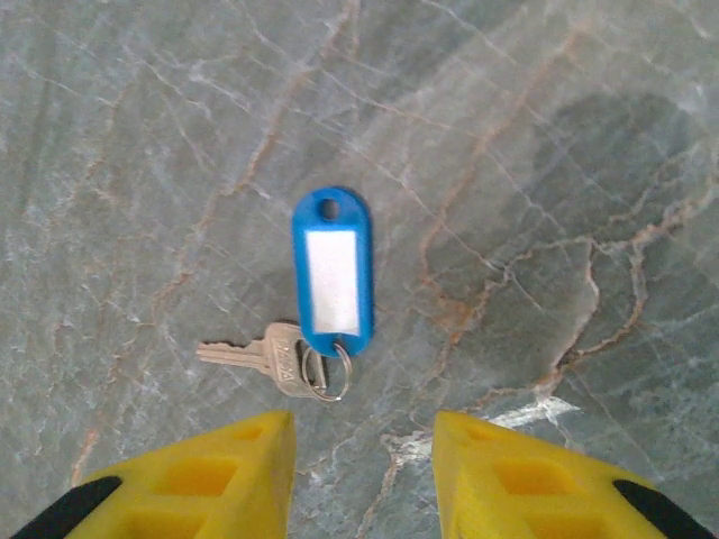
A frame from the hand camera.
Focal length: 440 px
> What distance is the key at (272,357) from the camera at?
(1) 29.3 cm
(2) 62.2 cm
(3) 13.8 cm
3
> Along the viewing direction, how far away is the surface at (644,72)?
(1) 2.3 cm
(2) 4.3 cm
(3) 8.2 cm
3
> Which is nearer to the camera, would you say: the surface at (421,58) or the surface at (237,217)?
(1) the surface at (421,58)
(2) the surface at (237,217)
1
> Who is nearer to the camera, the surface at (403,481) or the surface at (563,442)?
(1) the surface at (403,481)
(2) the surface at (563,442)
2
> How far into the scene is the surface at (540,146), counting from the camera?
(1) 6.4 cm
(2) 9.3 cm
2
